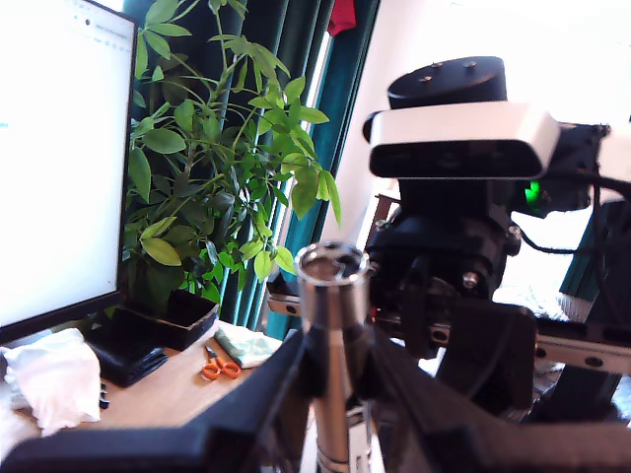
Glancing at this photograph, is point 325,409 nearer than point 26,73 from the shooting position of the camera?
Yes

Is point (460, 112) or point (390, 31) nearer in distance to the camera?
point (460, 112)

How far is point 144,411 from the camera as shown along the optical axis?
54.7 cm

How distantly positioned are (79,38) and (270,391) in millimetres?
479

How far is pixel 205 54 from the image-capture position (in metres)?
1.356

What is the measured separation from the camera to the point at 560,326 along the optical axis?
198mm

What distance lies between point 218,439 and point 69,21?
19.48 inches

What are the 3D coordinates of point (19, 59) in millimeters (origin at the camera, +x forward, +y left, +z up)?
(386, 266, 162)

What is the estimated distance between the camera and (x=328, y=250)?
0.332 feet

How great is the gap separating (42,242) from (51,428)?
19.8 centimetres

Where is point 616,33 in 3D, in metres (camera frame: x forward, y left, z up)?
(2.475, -1.610, 1.185)

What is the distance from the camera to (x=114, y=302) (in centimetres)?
55.6

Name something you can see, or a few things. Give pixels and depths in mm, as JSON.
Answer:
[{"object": "metallic laser pointer", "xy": [333, 325], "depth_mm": 99}]

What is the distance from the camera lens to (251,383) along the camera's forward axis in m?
0.096

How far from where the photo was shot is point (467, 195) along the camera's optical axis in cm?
23.4

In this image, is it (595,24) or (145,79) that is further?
(595,24)

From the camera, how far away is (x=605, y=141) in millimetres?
293

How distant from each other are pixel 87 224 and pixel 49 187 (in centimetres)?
6.3
